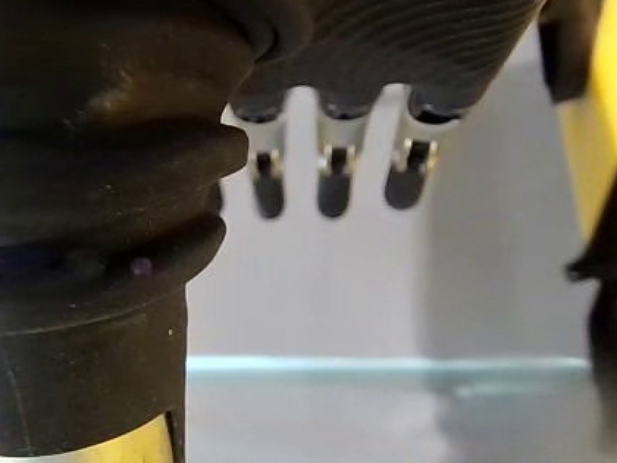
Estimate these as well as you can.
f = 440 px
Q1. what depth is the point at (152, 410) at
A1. ~7.3 cm

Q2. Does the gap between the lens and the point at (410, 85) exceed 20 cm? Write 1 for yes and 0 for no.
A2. 0

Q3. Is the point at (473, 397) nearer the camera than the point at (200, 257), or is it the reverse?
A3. the point at (200, 257)

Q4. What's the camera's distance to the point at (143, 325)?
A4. ~6.6 cm

